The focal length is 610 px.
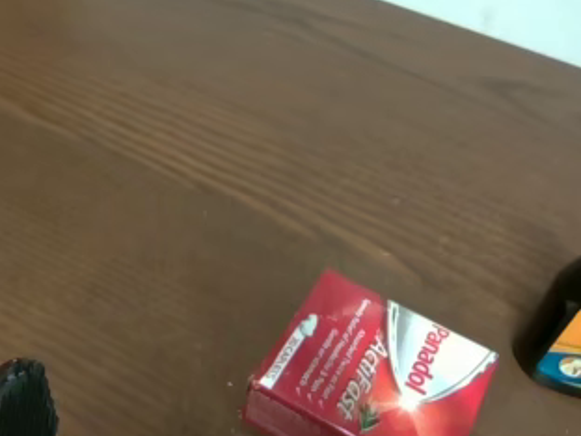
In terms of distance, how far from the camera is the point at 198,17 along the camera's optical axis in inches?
20.30

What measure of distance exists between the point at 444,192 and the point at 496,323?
10.2cm

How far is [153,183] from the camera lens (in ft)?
1.180

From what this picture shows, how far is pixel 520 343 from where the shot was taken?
0.306 meters

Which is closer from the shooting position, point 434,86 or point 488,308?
point 488,308

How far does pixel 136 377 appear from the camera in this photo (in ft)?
0.886

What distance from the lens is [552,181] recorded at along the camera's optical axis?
0.418 metres

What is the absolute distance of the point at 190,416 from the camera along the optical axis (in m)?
0.260

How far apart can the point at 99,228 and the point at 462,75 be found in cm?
33.9

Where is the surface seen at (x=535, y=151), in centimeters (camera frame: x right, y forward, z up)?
(18.5, 44.3, 5.0)

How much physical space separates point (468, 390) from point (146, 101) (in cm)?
28.4

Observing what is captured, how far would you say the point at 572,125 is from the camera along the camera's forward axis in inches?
18.84

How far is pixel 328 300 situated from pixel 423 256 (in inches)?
3.83

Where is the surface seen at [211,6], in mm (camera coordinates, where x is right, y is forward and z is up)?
(-71, 537, 191)

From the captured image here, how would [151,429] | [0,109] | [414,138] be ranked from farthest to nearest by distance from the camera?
[414,138], [0,109], [151,429]

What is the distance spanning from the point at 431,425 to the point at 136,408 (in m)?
0.120

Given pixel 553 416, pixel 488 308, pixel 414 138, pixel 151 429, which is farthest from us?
pixel 414 138

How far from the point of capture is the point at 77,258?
0.312m

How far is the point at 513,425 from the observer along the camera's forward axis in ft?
0.909

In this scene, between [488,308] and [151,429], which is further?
[488,308]

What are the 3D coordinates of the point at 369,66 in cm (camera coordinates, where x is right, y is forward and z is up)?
(6.7, 50.0, 12.8)

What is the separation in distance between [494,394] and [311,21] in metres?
0.377
